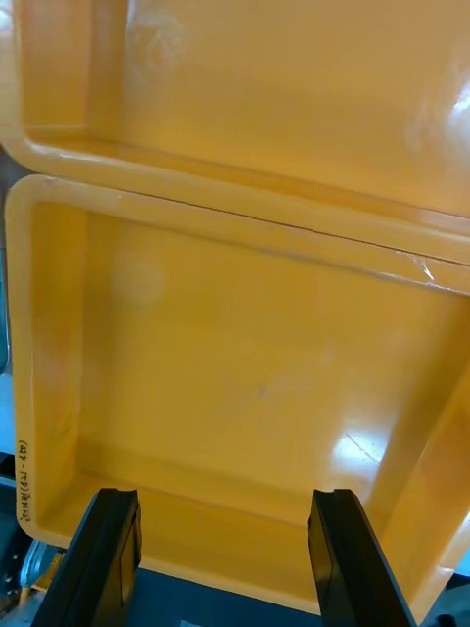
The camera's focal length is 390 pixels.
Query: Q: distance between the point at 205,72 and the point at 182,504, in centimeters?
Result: 36.3 centimeters
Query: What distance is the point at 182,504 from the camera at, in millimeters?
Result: 373 millimeters
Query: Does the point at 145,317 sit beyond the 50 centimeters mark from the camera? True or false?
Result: false
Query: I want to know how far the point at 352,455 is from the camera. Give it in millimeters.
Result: 333 millimeters
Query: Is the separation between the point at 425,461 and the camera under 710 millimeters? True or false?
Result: true
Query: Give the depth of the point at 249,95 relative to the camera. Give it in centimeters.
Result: 24.2 centimeters
